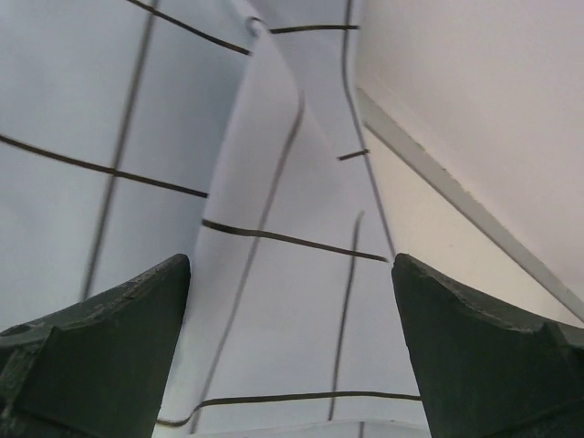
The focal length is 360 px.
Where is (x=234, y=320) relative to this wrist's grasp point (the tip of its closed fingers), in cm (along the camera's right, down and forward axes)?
(-2.8, 3.2, 2.3)

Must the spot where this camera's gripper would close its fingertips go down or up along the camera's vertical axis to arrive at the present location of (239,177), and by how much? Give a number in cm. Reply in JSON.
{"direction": "up", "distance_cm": 3.6}

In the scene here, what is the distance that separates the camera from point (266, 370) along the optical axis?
0.184m

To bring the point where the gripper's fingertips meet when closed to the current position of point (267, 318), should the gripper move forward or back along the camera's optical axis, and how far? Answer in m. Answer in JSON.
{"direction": "forward", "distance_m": 0.037}

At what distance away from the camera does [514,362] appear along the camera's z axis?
68mm

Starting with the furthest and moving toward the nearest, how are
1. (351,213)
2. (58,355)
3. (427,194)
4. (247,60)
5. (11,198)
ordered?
(427,194) → (351,213) → (247,60) → (11,198) → (58,355)

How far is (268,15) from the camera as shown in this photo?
0.655ft

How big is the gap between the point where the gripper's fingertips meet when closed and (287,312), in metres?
0.056

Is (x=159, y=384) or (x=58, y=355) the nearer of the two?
(x=58, y=355)

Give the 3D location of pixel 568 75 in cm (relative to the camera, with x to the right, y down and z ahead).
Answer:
(14.4, -7.5, 18.5)

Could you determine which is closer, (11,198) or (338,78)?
(11,198)

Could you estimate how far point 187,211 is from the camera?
17.0 centimetres

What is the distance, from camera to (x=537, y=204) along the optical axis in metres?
0.292

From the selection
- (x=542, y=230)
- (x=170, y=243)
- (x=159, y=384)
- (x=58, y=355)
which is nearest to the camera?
(x=58, y=355)

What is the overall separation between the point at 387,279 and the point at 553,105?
0.141 metres

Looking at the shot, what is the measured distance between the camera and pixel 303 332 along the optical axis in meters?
0.197

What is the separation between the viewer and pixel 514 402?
0.224ft

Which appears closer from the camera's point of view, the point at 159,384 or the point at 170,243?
the point at 159,384

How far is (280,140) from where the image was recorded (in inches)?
7.12

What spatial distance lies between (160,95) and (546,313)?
414mm

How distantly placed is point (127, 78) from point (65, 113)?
0.102 ft

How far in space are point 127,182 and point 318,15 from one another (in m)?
0.140

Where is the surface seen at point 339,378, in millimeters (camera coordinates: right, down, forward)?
(26, 94, 209)

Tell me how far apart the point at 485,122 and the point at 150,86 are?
0.206 meters

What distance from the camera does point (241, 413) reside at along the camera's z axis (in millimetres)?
176

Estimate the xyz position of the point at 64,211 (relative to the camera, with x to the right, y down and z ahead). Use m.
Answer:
(-0.093, -0.003, 0.143)

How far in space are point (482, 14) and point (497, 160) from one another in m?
0.120
